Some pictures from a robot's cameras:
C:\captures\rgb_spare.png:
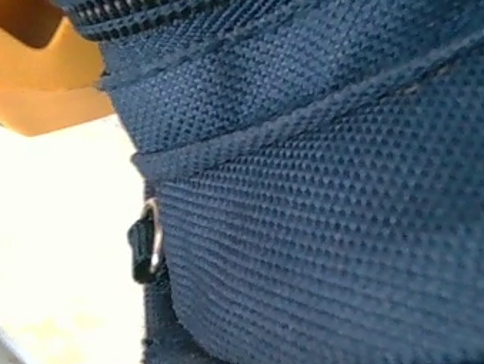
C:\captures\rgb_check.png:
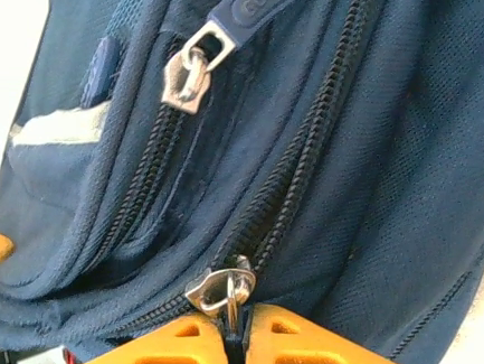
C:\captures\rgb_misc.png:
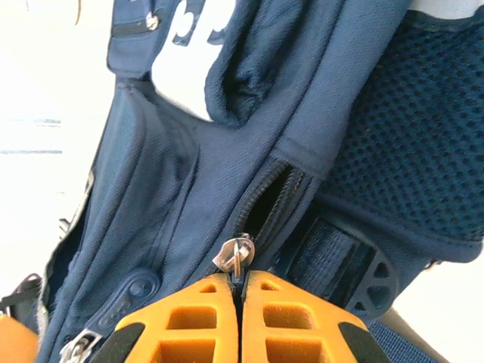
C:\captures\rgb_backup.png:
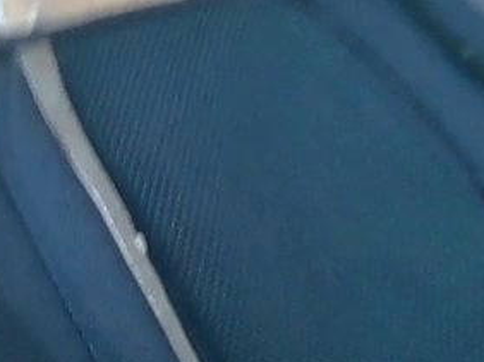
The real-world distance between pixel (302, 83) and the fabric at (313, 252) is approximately 5 cm.
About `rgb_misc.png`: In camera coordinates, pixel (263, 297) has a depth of 7 cm.
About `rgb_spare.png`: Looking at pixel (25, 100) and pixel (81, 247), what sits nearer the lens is pixel (25, 100).
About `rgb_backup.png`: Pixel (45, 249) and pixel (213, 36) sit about 8 cm from each other.
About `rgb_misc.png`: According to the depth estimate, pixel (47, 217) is 75 cm from the camera.
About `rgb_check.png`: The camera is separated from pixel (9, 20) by 59 cm.
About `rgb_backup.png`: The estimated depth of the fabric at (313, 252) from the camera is 19 cm.
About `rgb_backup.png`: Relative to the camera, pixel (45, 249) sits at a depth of 15 cm.
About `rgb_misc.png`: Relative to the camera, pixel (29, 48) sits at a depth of 66 cm.
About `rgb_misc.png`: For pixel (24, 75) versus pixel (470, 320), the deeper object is pixel (24, 75).
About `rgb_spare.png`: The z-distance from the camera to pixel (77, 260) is 32 cm.
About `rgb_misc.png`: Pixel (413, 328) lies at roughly 18 cm from the camera.
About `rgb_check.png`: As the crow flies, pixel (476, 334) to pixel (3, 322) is 18 cm.
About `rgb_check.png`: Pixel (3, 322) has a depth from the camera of 14 cm.
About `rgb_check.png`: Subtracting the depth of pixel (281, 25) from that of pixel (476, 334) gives 10 cm.
